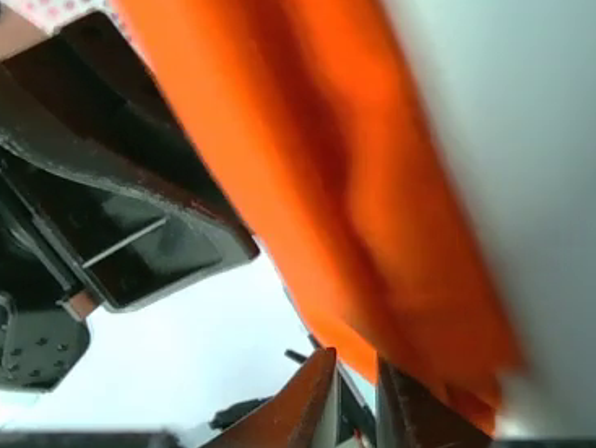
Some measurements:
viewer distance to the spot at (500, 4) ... 8.6 centimetres
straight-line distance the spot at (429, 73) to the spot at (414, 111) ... 1.0 centimetres
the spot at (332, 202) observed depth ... 13.7 centimetres
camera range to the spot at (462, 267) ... 13.2 centimetres
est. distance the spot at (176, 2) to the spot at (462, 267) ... 7.7 centimetres
